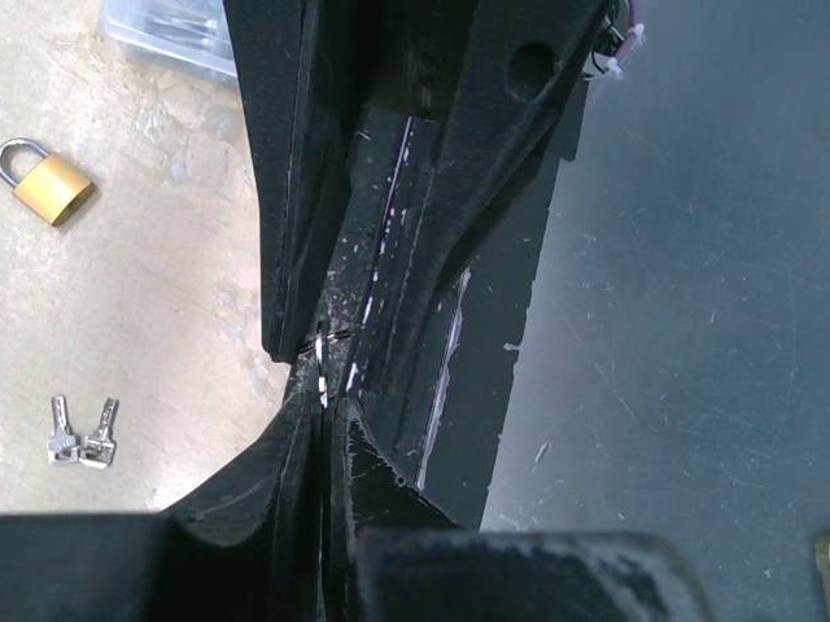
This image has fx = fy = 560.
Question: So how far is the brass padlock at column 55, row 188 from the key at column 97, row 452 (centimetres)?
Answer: 16.3 cm.

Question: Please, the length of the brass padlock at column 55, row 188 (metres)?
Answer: 0.063 m.

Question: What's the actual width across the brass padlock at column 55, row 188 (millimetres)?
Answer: 36 mm.

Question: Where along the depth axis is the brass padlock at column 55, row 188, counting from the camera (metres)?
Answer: 0.336 m.

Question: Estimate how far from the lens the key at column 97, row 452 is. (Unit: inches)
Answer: 13.3 in.

